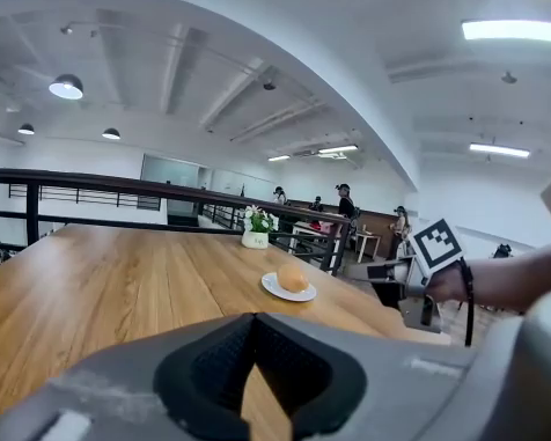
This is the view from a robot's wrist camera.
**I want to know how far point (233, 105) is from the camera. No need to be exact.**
Point (233, 105) has a depth from the camera of 383 centimeters.

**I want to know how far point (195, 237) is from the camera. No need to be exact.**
Point (195, 237) has a depth from the camera of 75 centimeters.

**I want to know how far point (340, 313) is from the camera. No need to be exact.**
Point (340, 313) has a depth from the camera of 39 centimeters.

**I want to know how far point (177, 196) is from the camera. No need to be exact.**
Point (177, 196) has a depth from the camera of 82 centimeters.

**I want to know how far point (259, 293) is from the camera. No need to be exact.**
Point (259, 293) has a depth from the camera of 41 centimeters.

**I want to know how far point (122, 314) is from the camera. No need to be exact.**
Point (122, 314) has a depth from the camera of 20 centimeters.

